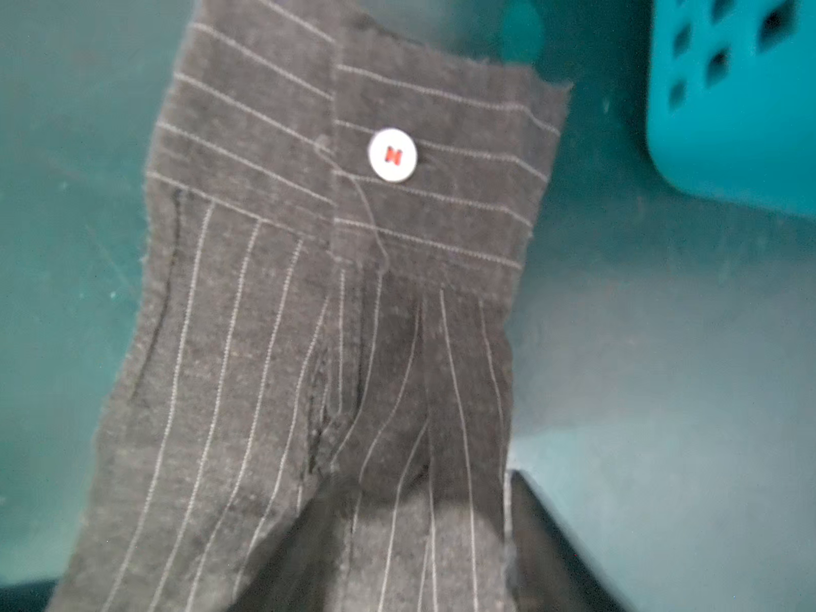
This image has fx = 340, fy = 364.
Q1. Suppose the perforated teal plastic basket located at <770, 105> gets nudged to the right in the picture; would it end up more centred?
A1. no

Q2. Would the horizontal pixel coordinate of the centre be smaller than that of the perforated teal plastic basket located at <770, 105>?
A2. yes

